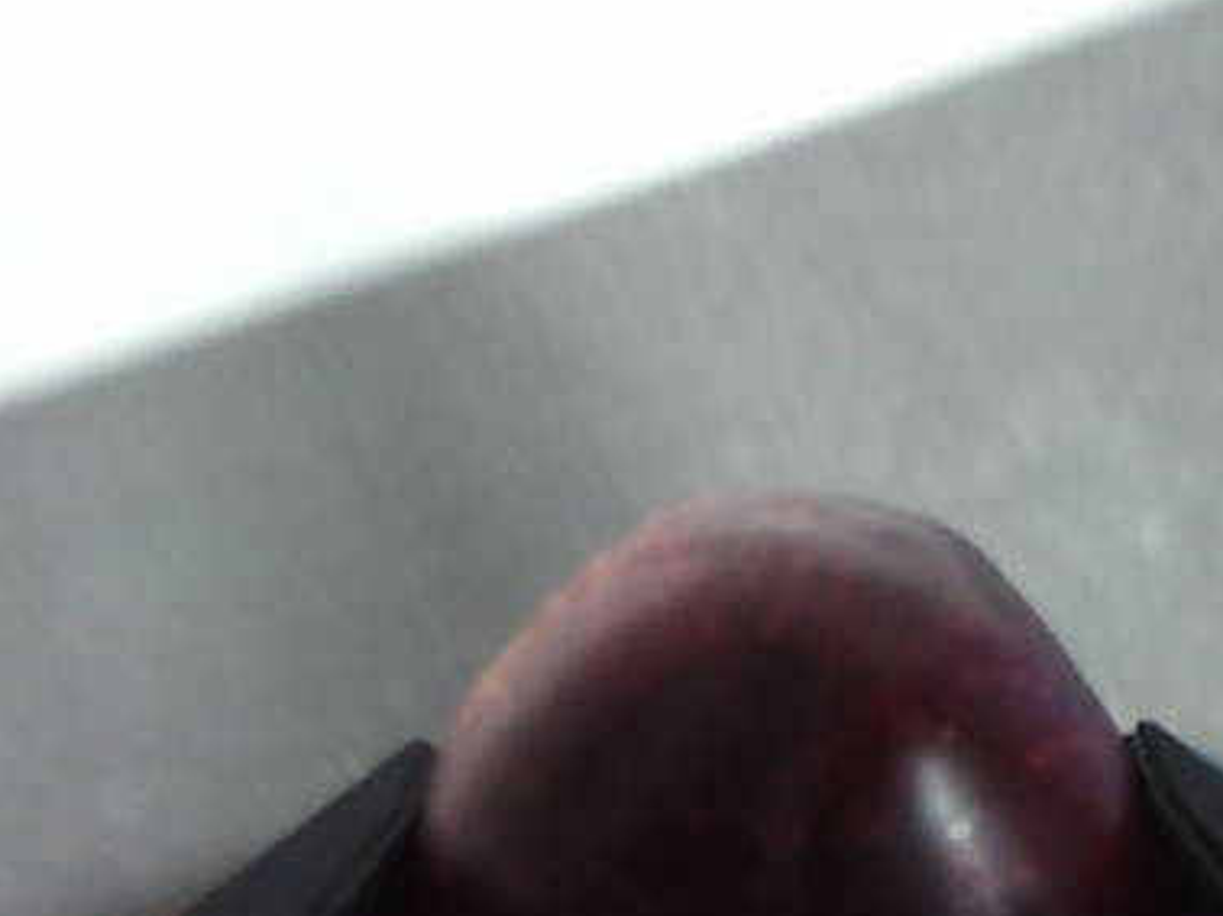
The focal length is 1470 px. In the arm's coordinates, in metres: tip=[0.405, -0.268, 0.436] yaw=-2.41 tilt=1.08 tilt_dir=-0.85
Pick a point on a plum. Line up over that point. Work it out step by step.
Plum: at (784, 859)
Spot straight below the gripper: (802, 776)
Error right in the image ≈ -0.002 m
Error up in the image ≈ -0.022 m
Image right, in the arm's axes = (cos(yaw), sin(yaw)) = (cos(-2.41), sin(-2.41)) = (-0.744, -0.668)
Image up, in the arm's axes = (-sin(yaw), cos(yaw)) = (0.668, -0.744)
Move = error right × image right + error up × image up = -0.002 × (-0.744, -0.668) + (-0.022) × (0.668, -0.744) = (-0.013, 0.018) m
New position = tip + move = (0.405, -0.268) + (-0.013, 0.018) = (0.392, -0.250) m
Distance to move = √((-0.013)² + 0.018²) = 0.022 m
Lined up already (within 0.02 m)? 0.022 ≥ 0.02, so no
